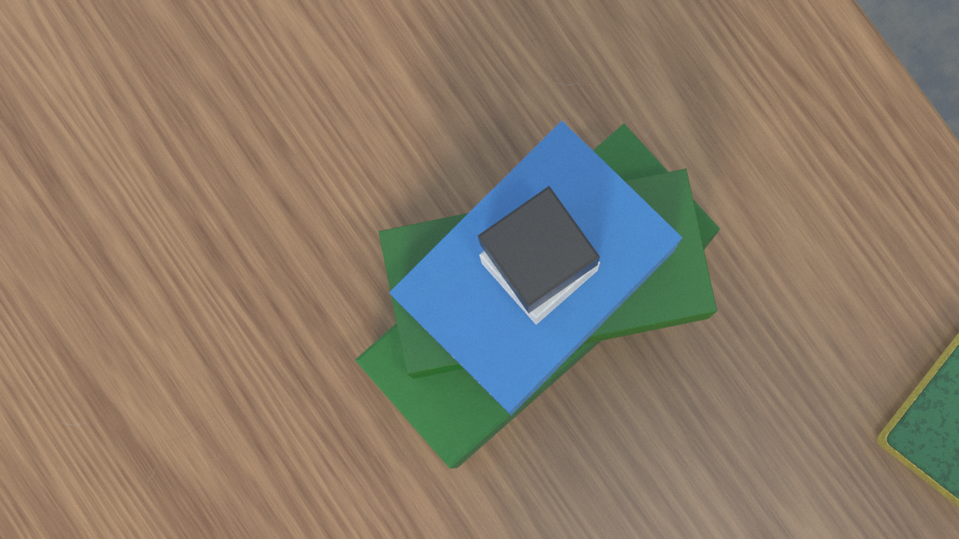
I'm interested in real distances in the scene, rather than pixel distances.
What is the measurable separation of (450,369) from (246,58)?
0.200m

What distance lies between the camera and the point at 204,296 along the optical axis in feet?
2.764

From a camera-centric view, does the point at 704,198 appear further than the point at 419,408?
Yes

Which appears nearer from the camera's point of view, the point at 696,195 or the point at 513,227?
the point at 513,227

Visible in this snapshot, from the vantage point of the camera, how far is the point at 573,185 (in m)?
0.675

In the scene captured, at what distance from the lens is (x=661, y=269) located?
0.720 m

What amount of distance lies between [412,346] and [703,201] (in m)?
0.185

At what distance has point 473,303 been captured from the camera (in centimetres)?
67.2

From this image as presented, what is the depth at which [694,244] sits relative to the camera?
0.720 m

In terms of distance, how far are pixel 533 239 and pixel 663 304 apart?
11.9 cm

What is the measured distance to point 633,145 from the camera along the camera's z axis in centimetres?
76.6

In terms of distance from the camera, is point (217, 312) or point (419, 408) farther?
point (217, 312)

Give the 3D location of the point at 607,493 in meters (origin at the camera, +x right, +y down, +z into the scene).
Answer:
(0.058, 0.101, 0.827)

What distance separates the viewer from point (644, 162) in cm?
76.6

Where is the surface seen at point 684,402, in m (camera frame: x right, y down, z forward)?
(0.092, 0.060, 0.830)

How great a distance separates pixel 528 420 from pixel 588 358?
0.039 m

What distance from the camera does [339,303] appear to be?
84.0 centimetres

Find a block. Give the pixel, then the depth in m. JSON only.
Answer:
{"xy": [491, 312], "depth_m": 0.671}
